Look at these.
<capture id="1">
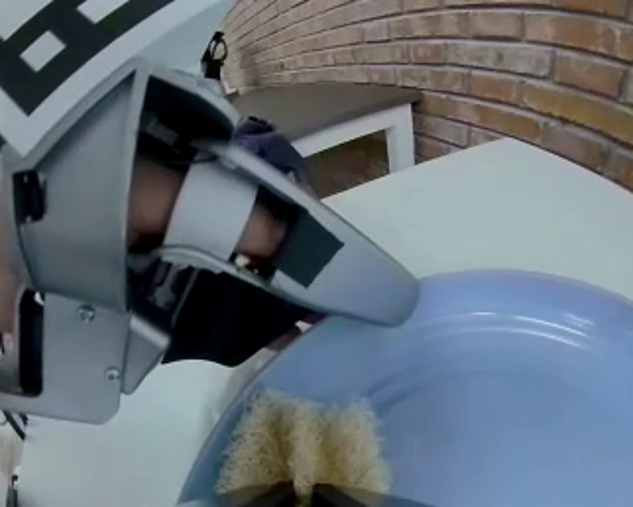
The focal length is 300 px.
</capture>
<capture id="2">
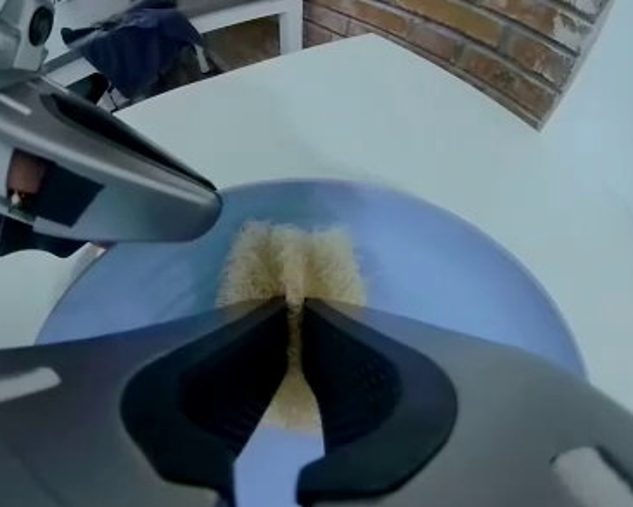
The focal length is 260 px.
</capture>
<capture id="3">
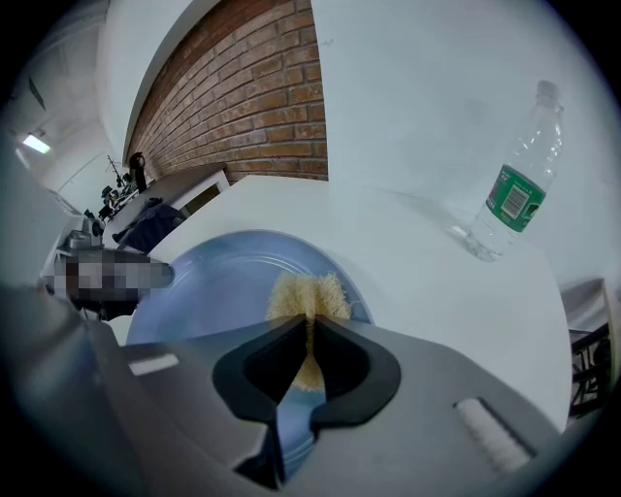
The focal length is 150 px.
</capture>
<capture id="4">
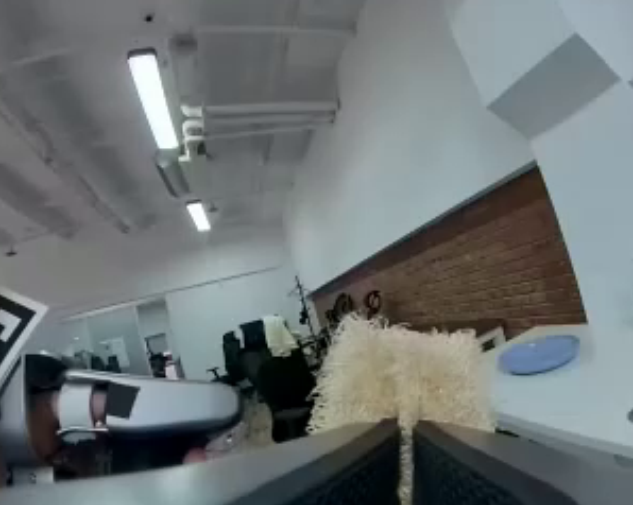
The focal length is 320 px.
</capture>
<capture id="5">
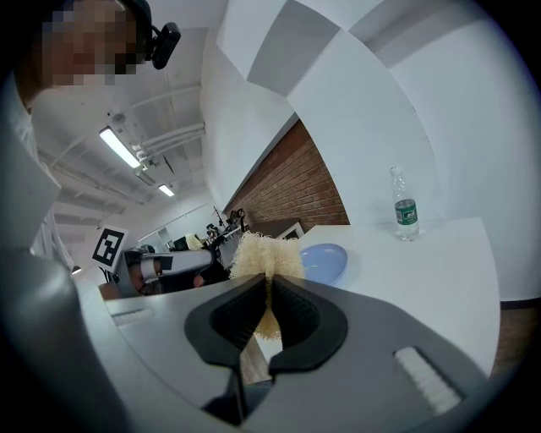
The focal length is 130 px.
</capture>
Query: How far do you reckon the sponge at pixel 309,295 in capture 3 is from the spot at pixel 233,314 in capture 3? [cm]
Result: They're about 8.7 centimetres apart.
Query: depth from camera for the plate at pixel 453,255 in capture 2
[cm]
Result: About 12.9 centimetres from the camera.
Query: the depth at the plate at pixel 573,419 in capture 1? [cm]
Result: It's roughly 9.6 centimetres from the lens.
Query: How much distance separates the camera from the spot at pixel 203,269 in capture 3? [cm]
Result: Estimated at 15.8 centimetres.
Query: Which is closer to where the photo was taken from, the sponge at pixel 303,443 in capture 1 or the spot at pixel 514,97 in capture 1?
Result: The nearer one is the sponge at pixel 303,443 in capture 1.
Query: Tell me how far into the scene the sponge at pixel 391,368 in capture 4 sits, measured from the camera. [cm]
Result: I'd estimate 11.6 centimetres.
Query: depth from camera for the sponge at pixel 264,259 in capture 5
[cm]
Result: Its depth is about 11.5 centimetres.
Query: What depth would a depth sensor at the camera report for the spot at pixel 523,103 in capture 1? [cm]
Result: Looks like 47.1 centimetres.
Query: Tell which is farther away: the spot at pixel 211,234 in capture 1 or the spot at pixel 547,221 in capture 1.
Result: the spot at pixel 547,221 in capture 1
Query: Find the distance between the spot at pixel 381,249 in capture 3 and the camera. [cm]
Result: I'd say 16.9 centimetres.
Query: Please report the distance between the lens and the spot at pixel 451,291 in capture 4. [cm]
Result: Looks like 189.5 centimetres.
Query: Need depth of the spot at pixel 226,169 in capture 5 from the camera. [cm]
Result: Somewhere near 189.8 centimetres.
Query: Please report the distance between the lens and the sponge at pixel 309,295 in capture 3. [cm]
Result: 11.8 centimetres, roughly.
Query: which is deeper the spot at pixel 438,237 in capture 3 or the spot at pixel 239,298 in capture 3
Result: The more distant is the spot at pixel 438,237 in capture 3.
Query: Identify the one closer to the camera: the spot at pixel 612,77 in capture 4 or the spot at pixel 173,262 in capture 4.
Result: The nearer one is the spot at pixel 612,77 in capture 4.
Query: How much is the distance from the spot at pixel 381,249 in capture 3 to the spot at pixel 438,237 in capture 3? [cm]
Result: About 9.5 centimetres apart.
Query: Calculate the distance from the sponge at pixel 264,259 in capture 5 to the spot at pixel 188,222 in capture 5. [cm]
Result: About 509.6 centimetres apart.
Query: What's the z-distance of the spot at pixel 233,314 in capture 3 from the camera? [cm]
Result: I'd estimate 13.4 centimetres.
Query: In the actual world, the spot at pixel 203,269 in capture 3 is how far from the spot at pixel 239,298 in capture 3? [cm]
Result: Somewhere around 6.5 centimetres.
